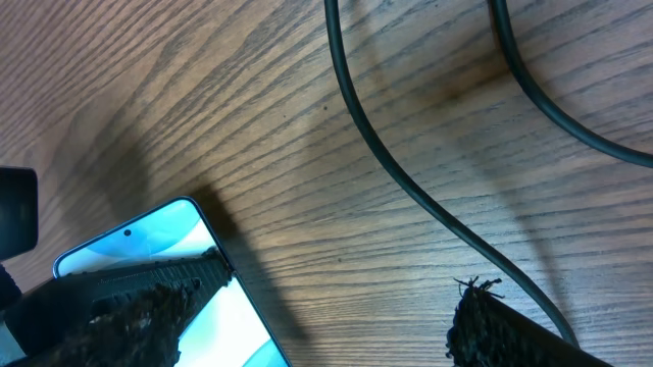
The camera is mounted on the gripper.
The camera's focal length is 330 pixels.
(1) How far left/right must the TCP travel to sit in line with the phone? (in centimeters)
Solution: Left: 5.7 cm.
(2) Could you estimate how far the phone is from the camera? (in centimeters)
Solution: About 19.4 cm.
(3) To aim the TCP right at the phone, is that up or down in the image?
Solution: Down.
